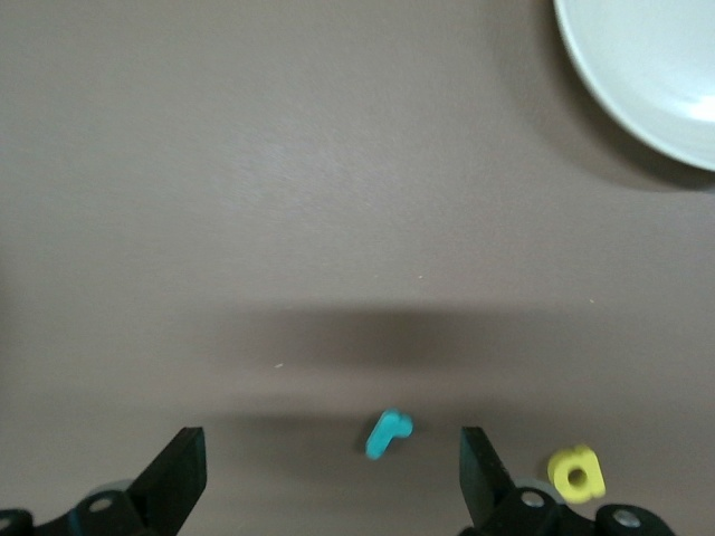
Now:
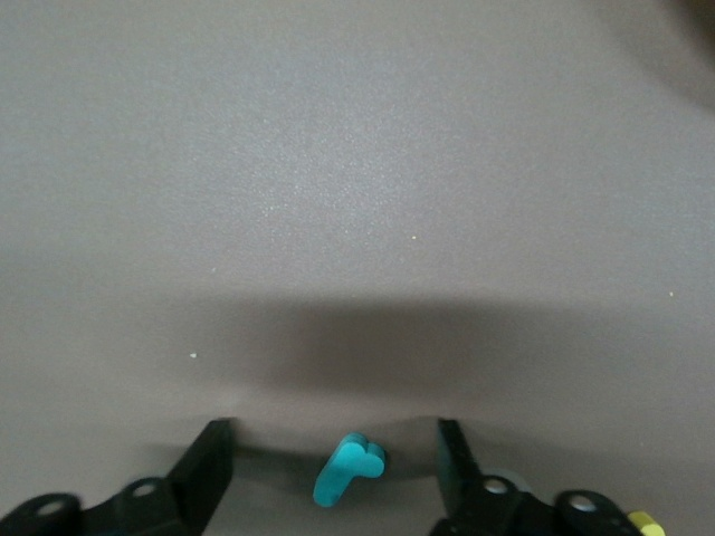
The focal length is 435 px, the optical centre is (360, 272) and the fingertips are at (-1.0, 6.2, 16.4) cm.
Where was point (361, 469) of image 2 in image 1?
[397, 431]
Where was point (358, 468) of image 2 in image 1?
[395, 431]
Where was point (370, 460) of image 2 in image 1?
[403, 425]
